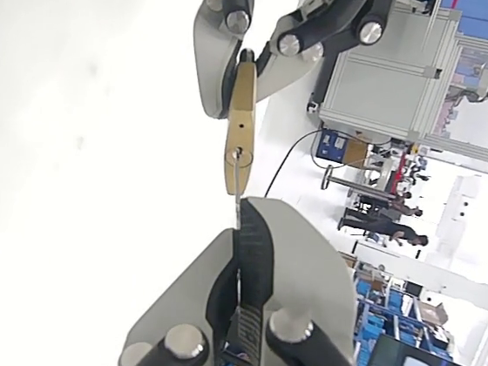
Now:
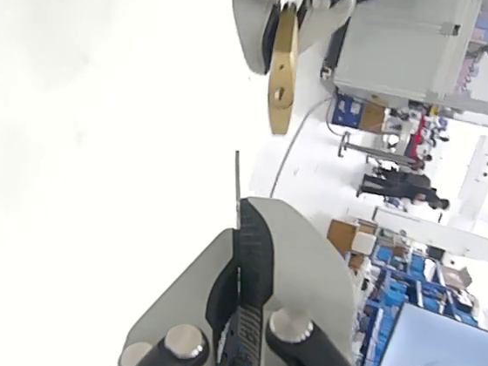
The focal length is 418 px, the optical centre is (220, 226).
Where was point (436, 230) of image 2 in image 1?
[414, 266]
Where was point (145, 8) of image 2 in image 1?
[151, 28]
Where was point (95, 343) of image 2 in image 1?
[78, 358]
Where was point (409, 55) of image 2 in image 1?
[392, 95]
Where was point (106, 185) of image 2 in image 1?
[101, 196]
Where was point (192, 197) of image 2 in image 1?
[182, 216]
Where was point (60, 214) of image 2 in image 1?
[54, 222]
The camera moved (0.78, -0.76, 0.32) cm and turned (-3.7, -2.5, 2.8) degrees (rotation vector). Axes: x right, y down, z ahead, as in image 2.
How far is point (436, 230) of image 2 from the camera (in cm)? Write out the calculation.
Match in image 1: (414, 266)
Lens distortion: small
Corrected for the turn = (414, 266) rotated by (3.7, 2.5, -2.8) degrees = (437, 229)
Shift in x = 437 - 436 = 1 px, too small to triangulate
Estimated depth ≈ 558.4 cm
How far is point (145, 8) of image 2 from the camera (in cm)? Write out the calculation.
Match in image 1: (151, 28)
Lens distortion: too large to triangulate
Estimated depth ≈ 28.3 cm
